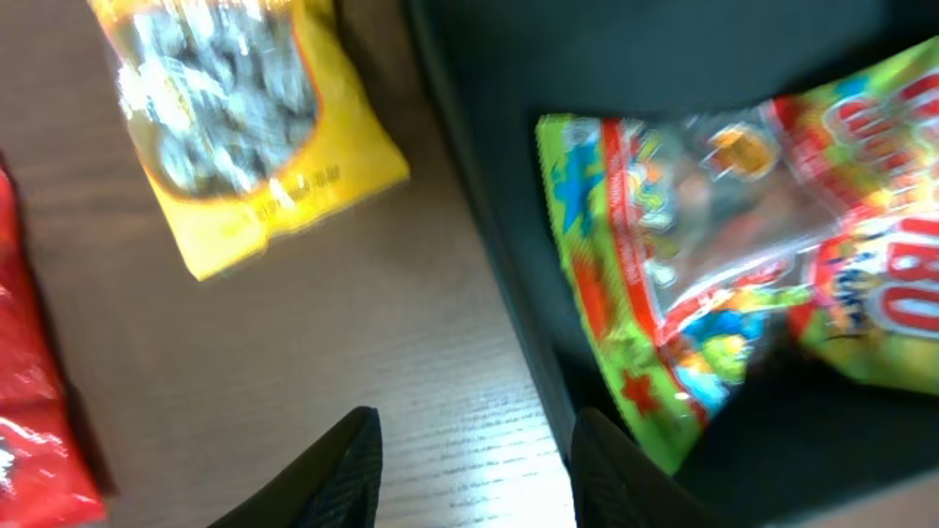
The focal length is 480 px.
<question>In the gripper's own frame, what is the left/right and up/down move toward the yellow packet in inches?</question>
<answer>3.0 inches to the left / 1.3 inches up</answer>
<question>The yellow packet: how far in front of the fingers, along the direction the hand points in inches?</question>
<answer>4.2 inches</answer>
